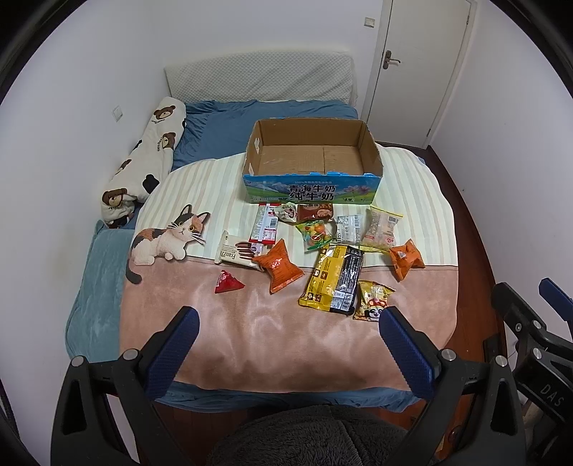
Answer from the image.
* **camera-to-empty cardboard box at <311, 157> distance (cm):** 63
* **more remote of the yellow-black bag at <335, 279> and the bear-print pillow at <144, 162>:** bear-print pillow
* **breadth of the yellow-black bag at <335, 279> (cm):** 10
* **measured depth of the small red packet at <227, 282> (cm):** 46
